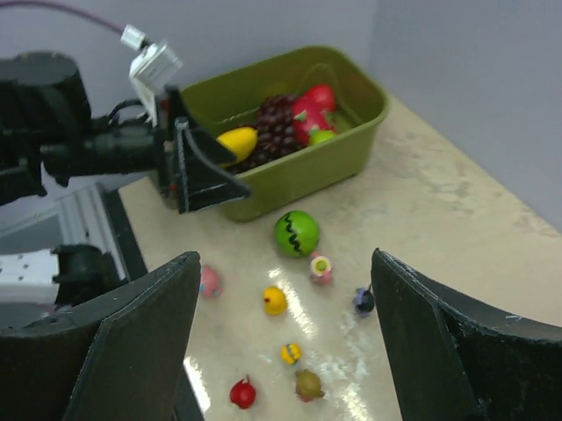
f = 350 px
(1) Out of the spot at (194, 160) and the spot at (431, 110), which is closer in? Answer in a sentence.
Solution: Of the spot at (194, 160) and the spot at (431, 110), nearest the camera position is the spot at (194, 160).
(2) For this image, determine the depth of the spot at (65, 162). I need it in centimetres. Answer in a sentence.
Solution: The depth of the spot at (65, 162) is 34 cm.
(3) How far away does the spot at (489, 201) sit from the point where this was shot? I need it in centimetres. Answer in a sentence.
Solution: The depth at the spot at (489, 201) is 69 cm.
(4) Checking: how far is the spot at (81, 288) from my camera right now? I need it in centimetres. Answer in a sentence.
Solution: The z-distance from the camera to the spot at (81, 288) is 49 cm.
